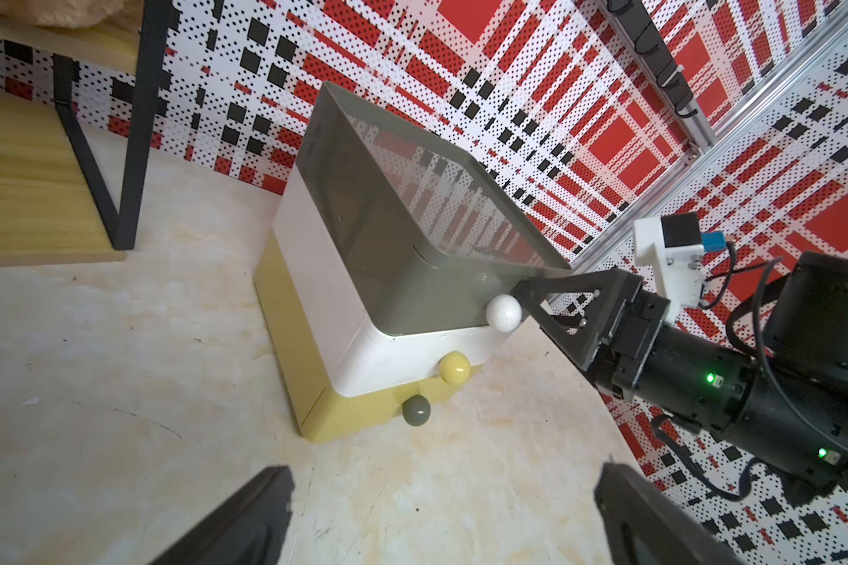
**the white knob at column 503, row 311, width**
29 mm

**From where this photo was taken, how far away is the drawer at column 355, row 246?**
237 mm

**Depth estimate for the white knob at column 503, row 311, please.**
259 mm

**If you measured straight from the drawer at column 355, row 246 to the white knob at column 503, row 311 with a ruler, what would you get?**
119 mm

